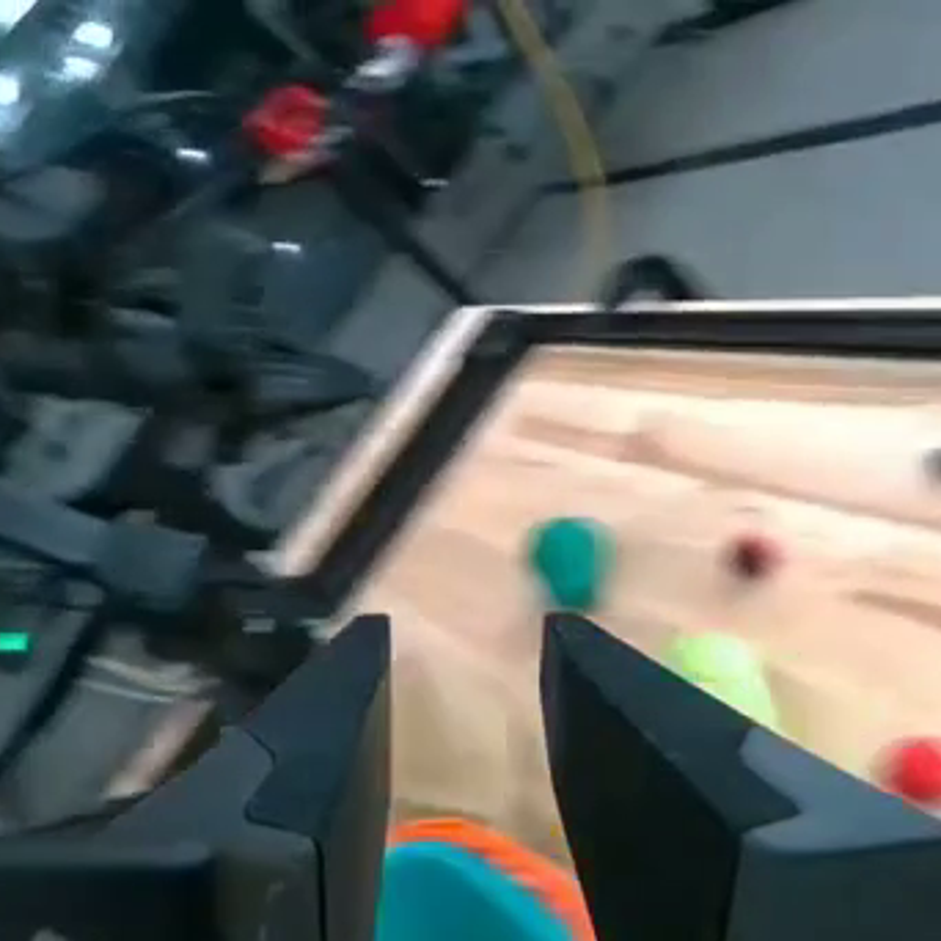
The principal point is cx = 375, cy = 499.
Quick one: the green ball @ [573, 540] relative to the gripper fingertips, in mm, axes x right, y down, z forward?
[98, 7, 420]

What is the vector from the point where the gripper's fingertips close together to the red berry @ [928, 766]? Camera axes: x right, y down, z forward. Unit: mm.
[190, 82, 221]

